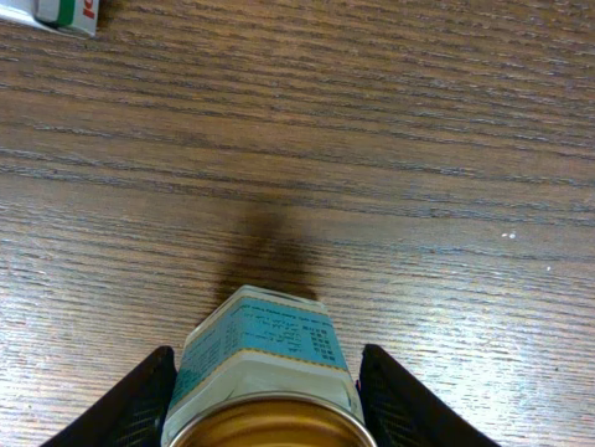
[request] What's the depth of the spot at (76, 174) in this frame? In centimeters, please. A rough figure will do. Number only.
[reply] 9
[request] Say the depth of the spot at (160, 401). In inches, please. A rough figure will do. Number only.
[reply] 3
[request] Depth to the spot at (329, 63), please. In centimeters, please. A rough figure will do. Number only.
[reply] 9
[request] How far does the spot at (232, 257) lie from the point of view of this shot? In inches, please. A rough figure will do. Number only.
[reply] 4
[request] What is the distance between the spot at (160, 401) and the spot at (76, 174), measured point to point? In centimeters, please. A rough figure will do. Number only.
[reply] 6
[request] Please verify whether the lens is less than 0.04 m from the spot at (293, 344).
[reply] no
